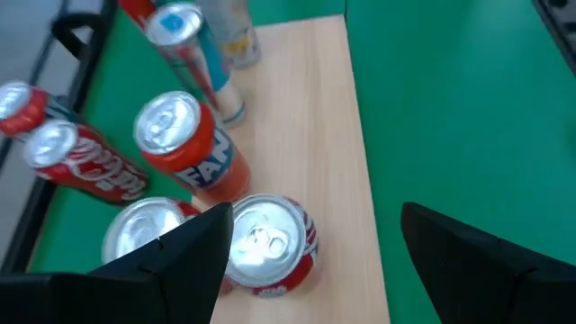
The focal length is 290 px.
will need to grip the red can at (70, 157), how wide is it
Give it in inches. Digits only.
2.5

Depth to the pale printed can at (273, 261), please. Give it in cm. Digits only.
16.8

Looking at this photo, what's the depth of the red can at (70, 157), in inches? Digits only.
11.3

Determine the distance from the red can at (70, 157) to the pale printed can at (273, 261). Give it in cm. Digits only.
24.8

